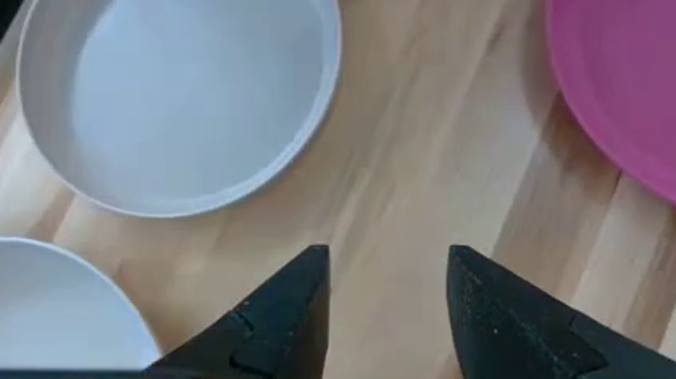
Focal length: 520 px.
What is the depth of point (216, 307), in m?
0.277
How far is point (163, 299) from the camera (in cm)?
28.1
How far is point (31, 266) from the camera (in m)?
0.287
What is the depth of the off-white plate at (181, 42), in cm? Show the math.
Real size: about 18.4 cm
Edges: (20, 58), (339, 58)
Apparent size = 339 - 20 = 319 px
Distance from the camera = focal length * real size / apparent size = 520 * 18.4 / 319 = 30.0 cm
